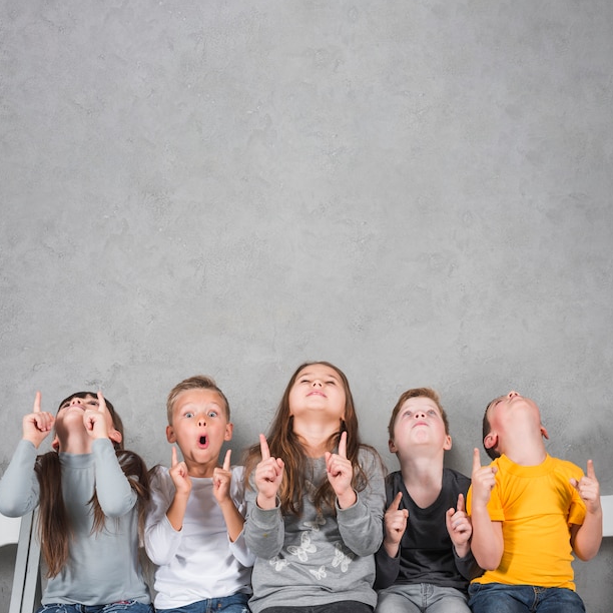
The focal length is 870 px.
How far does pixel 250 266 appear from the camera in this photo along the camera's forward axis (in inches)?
104

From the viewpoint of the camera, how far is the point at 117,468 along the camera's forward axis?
2105 millimetres

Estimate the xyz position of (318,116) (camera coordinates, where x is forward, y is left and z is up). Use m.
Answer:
(2.71, -0.04, 0.59)

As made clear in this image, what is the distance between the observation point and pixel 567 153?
276 centimetres

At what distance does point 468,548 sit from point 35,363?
136cm

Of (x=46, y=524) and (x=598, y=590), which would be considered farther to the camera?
(x=598, y=590)

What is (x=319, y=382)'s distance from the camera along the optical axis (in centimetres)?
230

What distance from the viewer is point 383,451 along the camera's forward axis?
2.63m

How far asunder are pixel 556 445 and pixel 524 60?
48.0 inches

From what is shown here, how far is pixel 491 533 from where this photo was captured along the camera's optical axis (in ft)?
6.86

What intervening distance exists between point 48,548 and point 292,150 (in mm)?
1354

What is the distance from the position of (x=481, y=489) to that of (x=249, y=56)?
151cm

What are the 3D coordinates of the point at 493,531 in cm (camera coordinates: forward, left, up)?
(210, -45, -54)

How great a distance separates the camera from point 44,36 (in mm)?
2692

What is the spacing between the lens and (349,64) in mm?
2736

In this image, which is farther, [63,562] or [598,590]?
[598,590]

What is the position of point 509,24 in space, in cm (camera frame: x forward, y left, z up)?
(278, -65, 90)

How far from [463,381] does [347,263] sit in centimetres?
50

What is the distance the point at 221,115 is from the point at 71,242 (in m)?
0.60

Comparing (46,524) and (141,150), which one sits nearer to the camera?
(46,524)

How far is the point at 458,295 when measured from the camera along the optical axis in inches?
105
